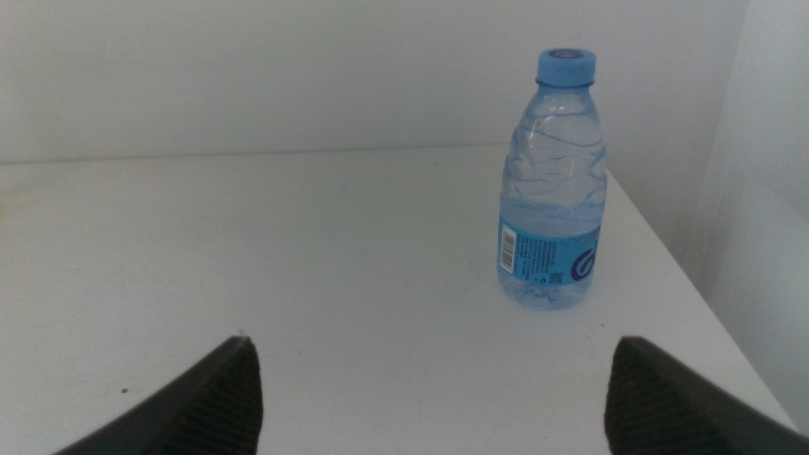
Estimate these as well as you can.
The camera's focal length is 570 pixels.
Q: How far forward of the tool tip is the blue cap, along the tool axis?
(A) 0.221 meters
(B) 0.115 meters
A: A
Q: Which direction and how far sideways to align the fingertips with the blue cap?
(A) right by 0.081 meters
(B) left by 0.081 meters
A: A
Q: Distance from the jaw tips to the bottle along the approach axis?
(A) 0.499 meters
(B) 0.232 meters
A: B
Q: how far sideways is the bottle from the tool tip
(A) left by 0.083 meters
(B) right by 0.083 meters
A: B
